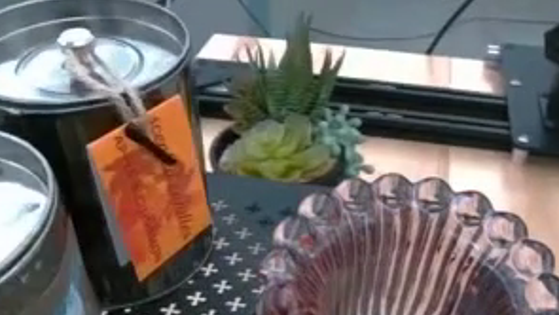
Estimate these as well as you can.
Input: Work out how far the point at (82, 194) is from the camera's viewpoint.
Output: Roughly 19.1 centimetres.
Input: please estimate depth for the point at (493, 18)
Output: Roughly 287.1 centimetres.
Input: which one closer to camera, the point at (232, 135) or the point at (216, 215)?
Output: The point at (216, 215).
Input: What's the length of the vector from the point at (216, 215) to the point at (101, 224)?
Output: Roughly 8.4 centimetres.
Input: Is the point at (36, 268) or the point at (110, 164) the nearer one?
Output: The point at (36, 268).
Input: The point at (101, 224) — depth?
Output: Roughly 19.7 centimetres.
